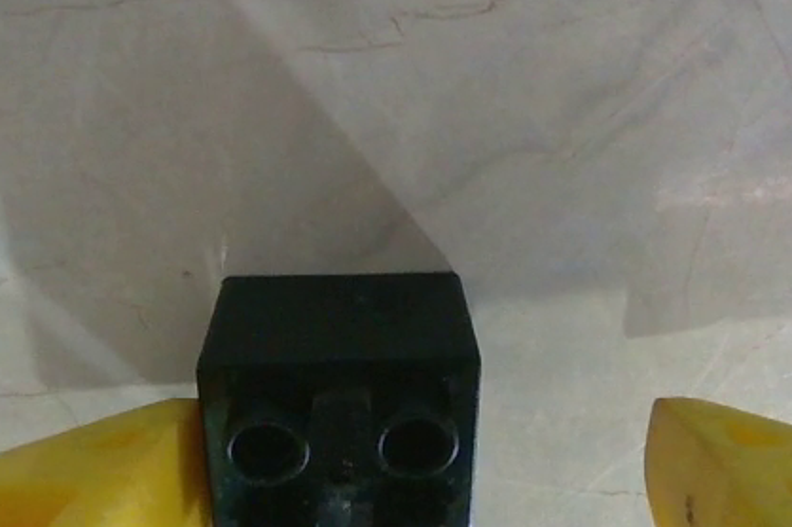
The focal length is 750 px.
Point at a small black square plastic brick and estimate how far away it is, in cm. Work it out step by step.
Pixel: (340, 381)
Endpoints: (204, 436), (473, 430)
Size in the image = √((473 − 204)² + (436 − 430)²) = 269 px
Actual size ≈ 3.0 cm
Distance = focal length × actual size ÷ size in the image = 750 × 3.0 ÷ 269 = 8.4 cm
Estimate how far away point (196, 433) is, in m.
0.09
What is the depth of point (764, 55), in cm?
9.3
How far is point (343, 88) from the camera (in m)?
0.09
